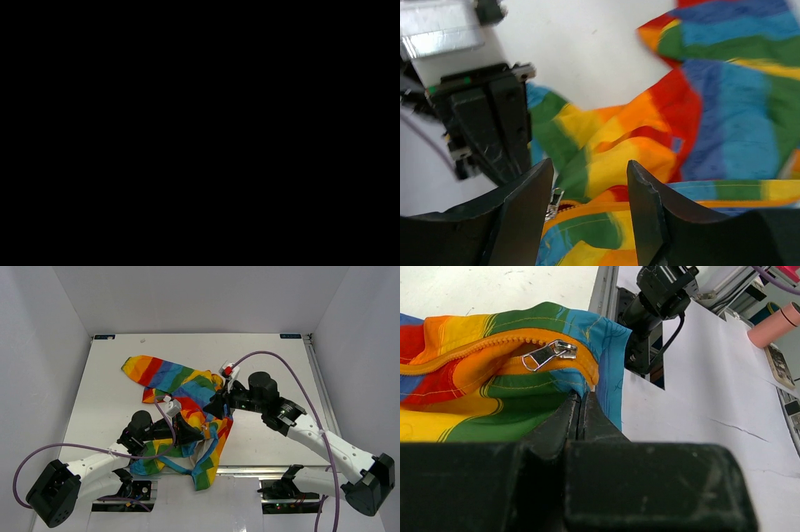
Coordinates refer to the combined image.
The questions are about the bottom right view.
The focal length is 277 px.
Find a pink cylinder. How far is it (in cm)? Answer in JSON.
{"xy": [777, 323], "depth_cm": 73.7}
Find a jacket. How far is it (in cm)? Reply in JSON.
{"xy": [458, 400], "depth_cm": 17.5}
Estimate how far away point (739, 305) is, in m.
1.000
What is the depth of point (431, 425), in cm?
15.0
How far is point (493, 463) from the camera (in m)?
0.034
